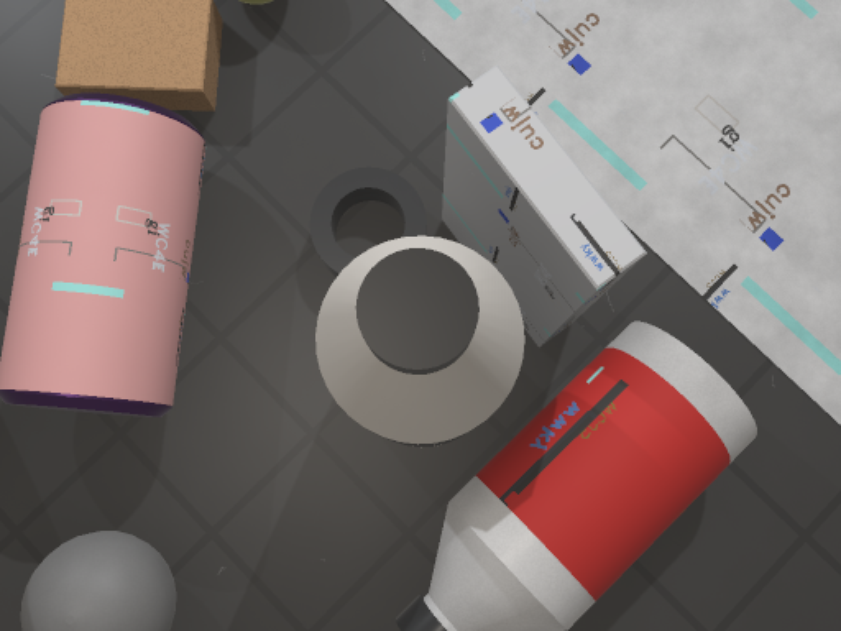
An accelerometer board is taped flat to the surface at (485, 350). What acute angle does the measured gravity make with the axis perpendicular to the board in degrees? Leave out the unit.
61
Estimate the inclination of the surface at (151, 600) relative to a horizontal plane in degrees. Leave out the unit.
62
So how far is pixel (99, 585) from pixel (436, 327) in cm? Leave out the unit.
18
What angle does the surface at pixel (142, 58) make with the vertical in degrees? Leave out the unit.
90
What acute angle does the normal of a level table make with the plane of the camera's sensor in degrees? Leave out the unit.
80
